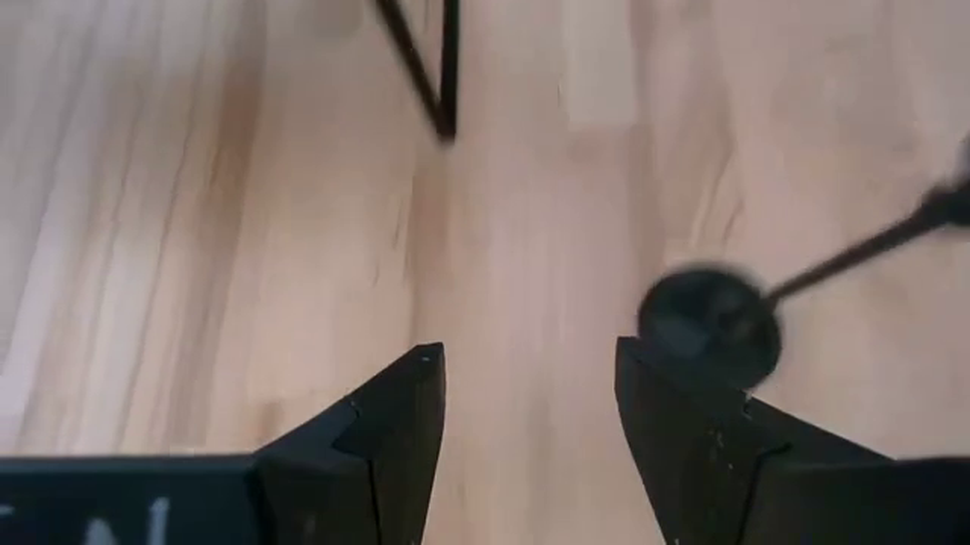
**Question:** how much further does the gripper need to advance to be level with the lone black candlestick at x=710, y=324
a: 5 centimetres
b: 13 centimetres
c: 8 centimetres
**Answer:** b

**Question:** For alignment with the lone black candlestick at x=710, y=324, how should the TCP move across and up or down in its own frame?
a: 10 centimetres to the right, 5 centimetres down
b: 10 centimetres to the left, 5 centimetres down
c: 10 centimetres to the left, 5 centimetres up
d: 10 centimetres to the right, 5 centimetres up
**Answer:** a

